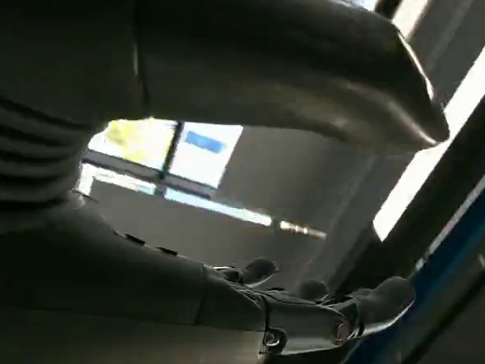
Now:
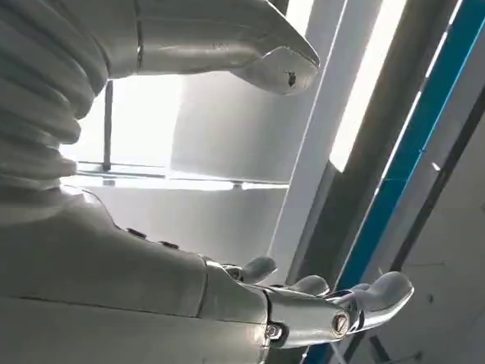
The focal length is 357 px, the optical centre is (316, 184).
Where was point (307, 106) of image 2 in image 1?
[363, 164]
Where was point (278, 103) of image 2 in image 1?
[335, 155]
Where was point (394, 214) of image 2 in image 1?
[426, 297]
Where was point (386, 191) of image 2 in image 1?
[424, 271]
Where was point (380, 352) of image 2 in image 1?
out of view
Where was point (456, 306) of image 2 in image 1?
out of view
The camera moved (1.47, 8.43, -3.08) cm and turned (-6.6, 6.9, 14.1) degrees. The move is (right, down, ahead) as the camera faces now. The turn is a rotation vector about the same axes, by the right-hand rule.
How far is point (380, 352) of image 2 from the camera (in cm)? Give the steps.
Match in image 1: out of view, so can't triangulate
Estimated depth ≈ 263.7 cm
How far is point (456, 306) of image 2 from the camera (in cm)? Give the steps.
Match in image 1: out of view, so can't triangulate
Estimated depth ≈ 209.9 cm
